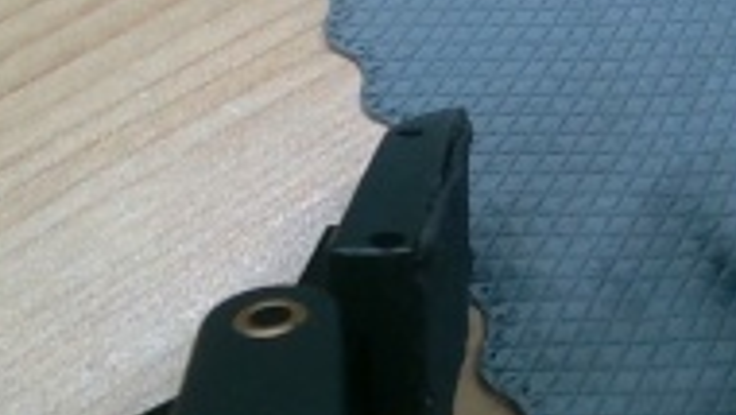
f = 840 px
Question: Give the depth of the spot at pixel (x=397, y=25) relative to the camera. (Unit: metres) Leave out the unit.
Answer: 0.13

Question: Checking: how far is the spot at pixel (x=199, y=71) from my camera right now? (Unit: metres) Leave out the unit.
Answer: 0.13

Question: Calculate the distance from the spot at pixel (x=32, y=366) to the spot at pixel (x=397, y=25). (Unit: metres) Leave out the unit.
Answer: 0.07

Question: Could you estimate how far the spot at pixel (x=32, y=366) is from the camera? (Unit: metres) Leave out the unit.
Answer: 0.12

